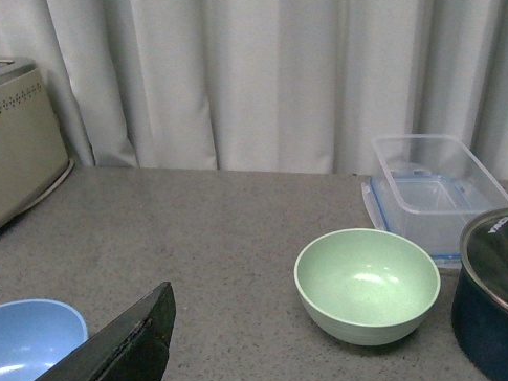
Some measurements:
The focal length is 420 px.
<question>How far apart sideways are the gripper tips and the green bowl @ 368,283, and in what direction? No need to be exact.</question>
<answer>6 cm right.</answer>
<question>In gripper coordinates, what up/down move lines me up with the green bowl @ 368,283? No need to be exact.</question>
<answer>23 cm down.</answer>
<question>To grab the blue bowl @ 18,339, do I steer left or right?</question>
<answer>Left.</answer>
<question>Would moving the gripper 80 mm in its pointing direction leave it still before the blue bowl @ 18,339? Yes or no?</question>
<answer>Yes.</answer>
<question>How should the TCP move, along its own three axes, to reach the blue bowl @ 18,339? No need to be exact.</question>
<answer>26 cm left; 22 cm down; 18 cm forward.</answer>
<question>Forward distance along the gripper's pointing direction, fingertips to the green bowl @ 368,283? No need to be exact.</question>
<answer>27 cm.</answer>
